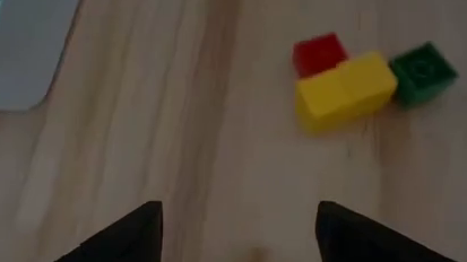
What translation, sideways and vertical only, points the jaws at the red block at (320, 53) (cm)? No need to be exact. Spell it out.
right seven centimetres, then up four centimetres
The yellow block at (340, 95), left of the hand or right of it?
right
relative position of the green block at (426, 73) wrt fingertips in gripper coords
In cm, please. No need to be exact. Spell it out.
right thirteen centimetres, then up two centimetres, then forward fifteen centimetres
would 20 centimetres of forward travel leave the gripper short of the yellow block at (340, 95)
no
